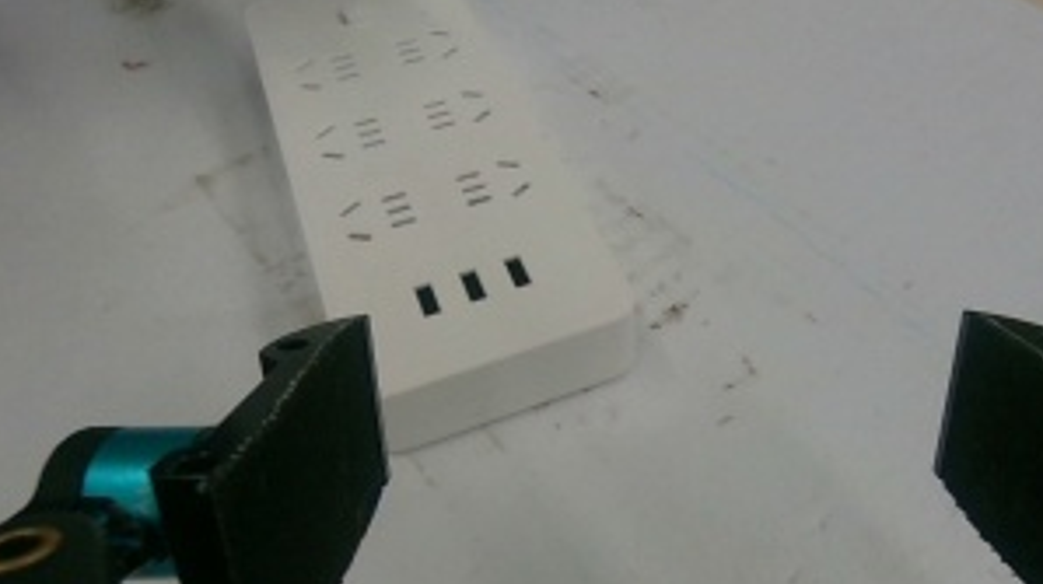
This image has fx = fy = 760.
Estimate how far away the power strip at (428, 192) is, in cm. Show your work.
Physical span ≈ 8.5 cm
Opposite edges: (306, 236), (550, 149)
Span in pixels = √((550 - 306)² + (236 - 149)²) = 259 px
Distance = focal length · physical span / span in pixels = 760 · 8.5 / 259 = 24.9 cm
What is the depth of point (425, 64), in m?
0.287
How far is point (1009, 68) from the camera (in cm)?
33.4
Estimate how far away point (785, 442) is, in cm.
23.0
